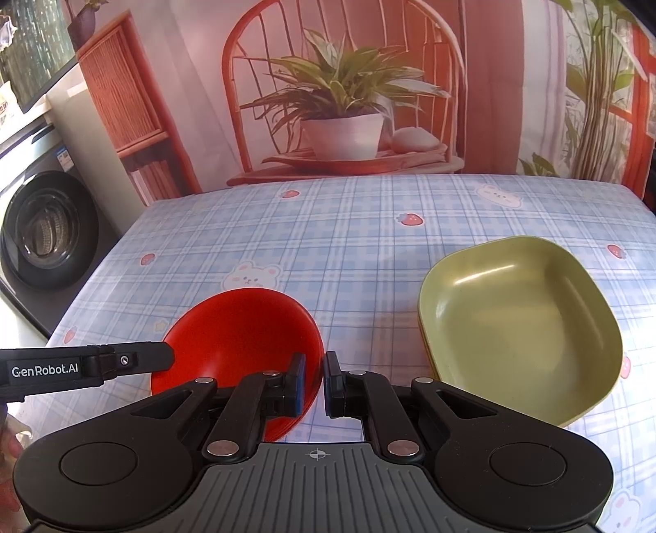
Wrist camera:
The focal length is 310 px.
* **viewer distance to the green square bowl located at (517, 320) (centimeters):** 21
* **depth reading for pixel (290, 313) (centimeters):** 17
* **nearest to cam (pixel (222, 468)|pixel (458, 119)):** pixel (222, 468)
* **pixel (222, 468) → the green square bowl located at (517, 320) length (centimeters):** 24
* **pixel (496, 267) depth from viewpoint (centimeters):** 22
